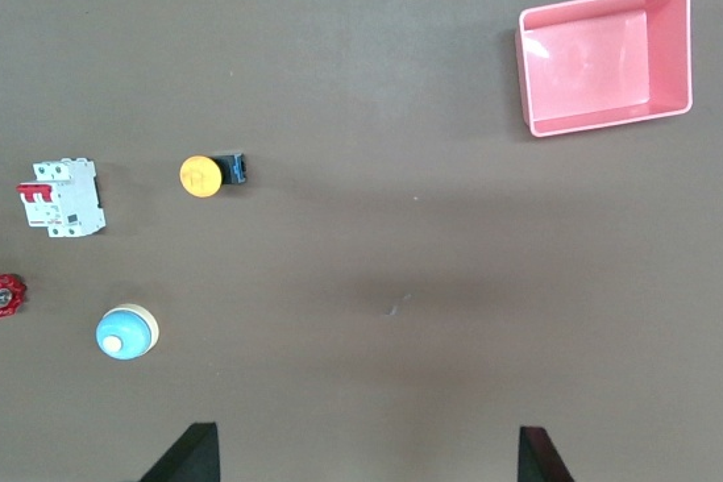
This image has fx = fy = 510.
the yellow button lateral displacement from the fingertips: Left 18.0 centimetres.
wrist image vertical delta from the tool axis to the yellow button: Up 9.6 centimetres.
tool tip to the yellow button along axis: 32.7 centimetres.
